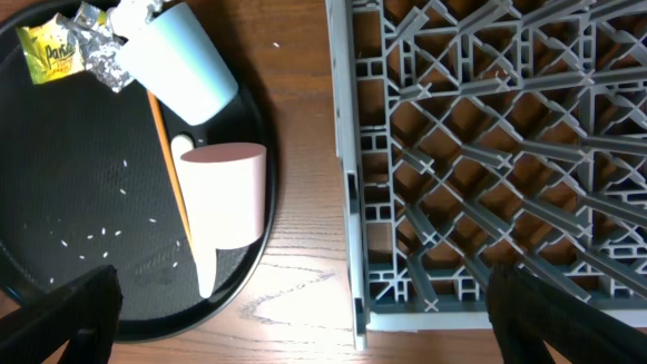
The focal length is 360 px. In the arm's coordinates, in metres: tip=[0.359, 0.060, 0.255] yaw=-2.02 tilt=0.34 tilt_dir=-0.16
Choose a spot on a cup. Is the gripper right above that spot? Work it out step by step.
Cup: pixel (170, 58)
Where the gripper would land: (331, 169)
Error right in the image ≈ -0.130 m
Error up in the image ≈ 0.098 m
Image right, in the arm's axes = (cos(yaw), sin(yaw)) = (cos(-2.02), sin(-2.02)) = (-0.434, -0.901)
Image up, in the arm's axes = (-sin(yaw), cos(yaw)) = (0.901, -0.434)
Move = error right × image right + error up × image up = -0.130 × (-0.434, -0.901) + 0.098 × (0.901, -0.434) = (0.145, 0.075) m
Goal = tip + move = (0.359, 0.060) + (0.145, 0.075) = (0.504, 0.135) m
Distance to move = √(0.145² + 0.075²) = 0.163 m
Lined up (within 0.02 m)? 0.163 ≥ 0.02, so no
